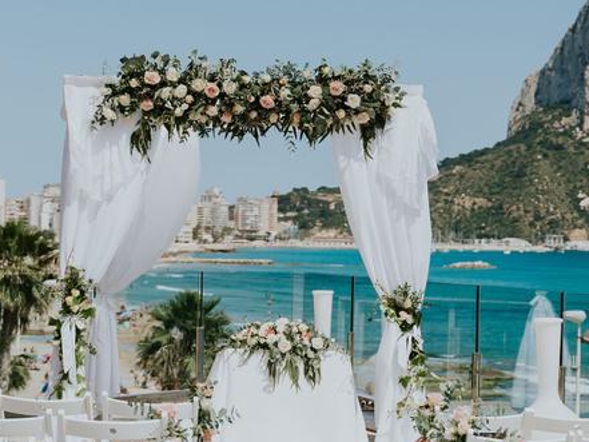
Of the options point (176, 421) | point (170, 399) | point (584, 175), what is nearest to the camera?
point (176, 421)

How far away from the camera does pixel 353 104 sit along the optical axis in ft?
31.8

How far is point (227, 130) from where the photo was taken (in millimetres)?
9890

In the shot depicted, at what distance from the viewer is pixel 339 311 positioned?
12.3 metres

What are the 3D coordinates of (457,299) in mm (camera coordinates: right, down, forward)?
(1487, 718, 11740)

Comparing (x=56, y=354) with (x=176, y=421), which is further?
(x=56, y=354)

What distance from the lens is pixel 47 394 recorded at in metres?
10.6

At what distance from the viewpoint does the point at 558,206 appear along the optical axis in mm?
74449

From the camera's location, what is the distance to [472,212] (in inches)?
2815

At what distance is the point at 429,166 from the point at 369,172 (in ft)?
1.66

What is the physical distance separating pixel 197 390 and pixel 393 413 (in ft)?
7.17

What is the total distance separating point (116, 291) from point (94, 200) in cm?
79

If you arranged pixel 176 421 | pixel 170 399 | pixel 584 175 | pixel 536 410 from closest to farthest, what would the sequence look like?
pixel 176 421 < pixel 536 410 < pixel 170 399 < pixel 584 175

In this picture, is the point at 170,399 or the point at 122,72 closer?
the point at 122,72

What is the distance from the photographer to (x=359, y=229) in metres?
9.94

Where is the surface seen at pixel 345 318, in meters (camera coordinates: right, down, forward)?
(0.49, 0.93, 12.32)

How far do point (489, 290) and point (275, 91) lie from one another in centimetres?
317

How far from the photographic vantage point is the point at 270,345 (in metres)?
9.27

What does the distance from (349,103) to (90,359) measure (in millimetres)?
2807

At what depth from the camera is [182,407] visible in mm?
7413

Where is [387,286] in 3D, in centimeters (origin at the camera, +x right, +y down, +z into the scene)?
(73, 51, 1004)

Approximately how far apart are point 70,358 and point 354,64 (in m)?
3.09
